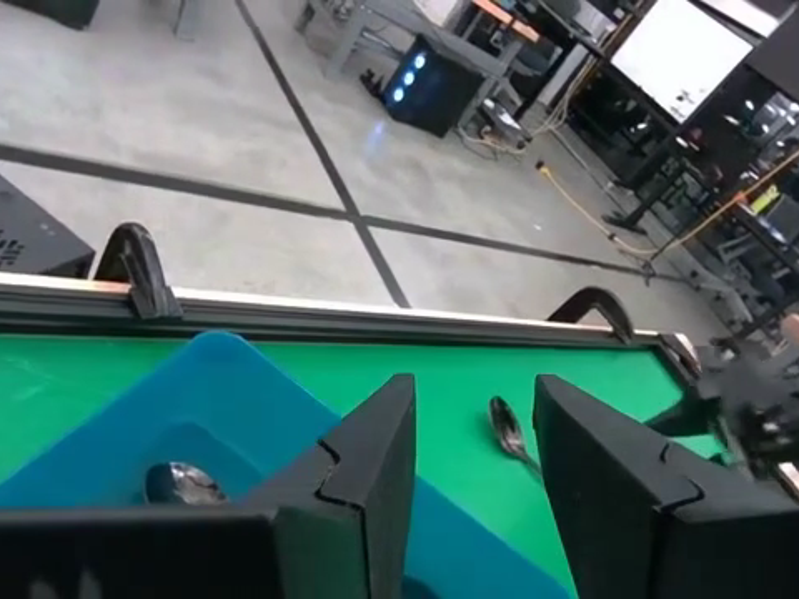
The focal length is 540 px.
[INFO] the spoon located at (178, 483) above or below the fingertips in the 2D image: Below.
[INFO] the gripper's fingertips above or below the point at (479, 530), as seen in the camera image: Above.
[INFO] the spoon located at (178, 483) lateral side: Left.
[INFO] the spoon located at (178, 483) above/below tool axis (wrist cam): Down by 115 mm.
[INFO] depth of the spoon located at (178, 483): 260 mm.
